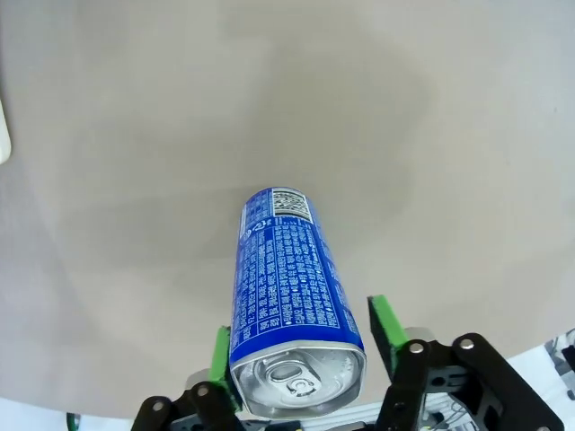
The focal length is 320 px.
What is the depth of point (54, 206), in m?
0.208
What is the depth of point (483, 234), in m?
0.253
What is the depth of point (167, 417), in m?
0.085
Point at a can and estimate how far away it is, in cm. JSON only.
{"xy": [296, 346], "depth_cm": 9.7}
